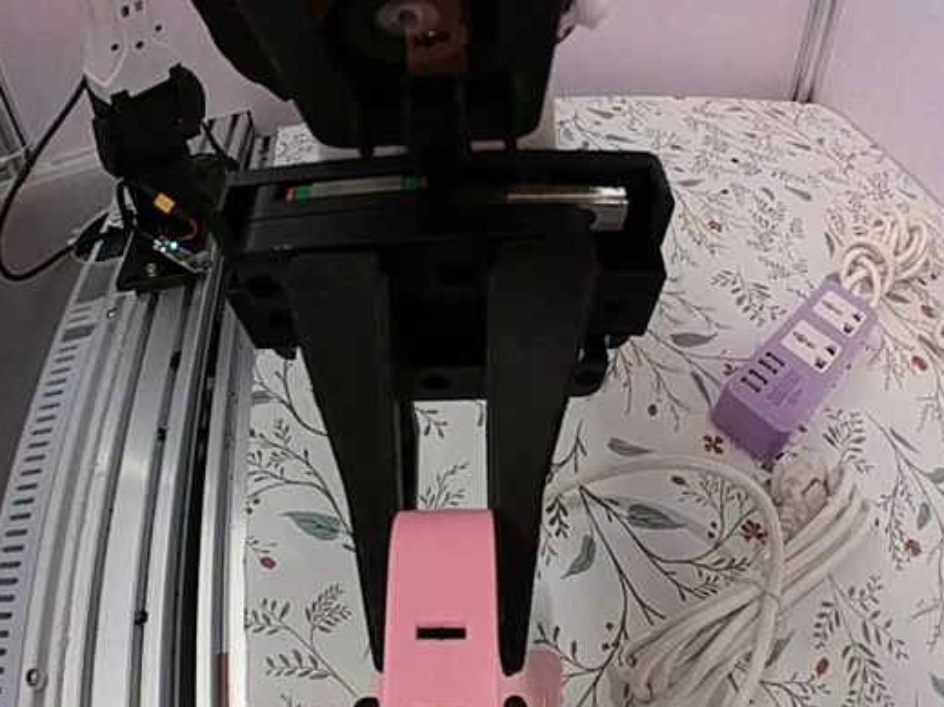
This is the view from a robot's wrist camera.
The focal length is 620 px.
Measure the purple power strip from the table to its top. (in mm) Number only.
31
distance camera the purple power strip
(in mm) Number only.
320
